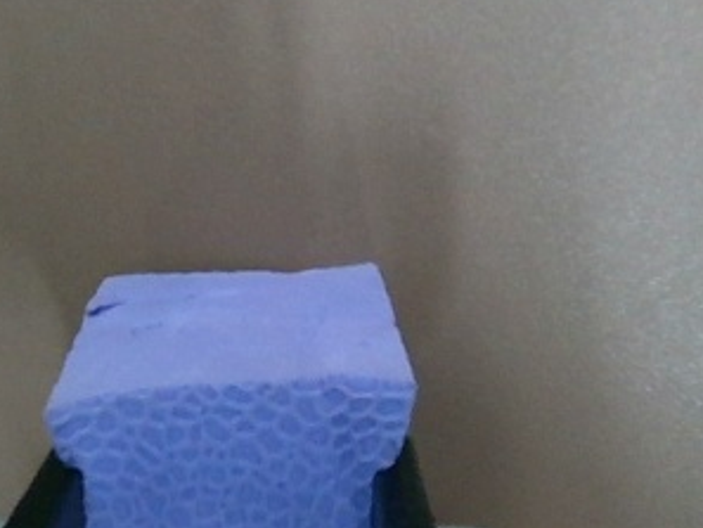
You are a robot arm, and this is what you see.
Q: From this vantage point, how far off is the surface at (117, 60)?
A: 18.7 cm
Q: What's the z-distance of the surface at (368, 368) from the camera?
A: 14.2 cm
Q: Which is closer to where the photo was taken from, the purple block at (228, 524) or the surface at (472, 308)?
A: The purple block at (228, 524)
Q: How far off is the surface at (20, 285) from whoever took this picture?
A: 20.2 cm
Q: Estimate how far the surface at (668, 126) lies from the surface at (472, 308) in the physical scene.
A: 5.5 cm
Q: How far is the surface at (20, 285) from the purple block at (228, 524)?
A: 8.8 cm
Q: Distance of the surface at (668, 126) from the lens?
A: 18.7 cm
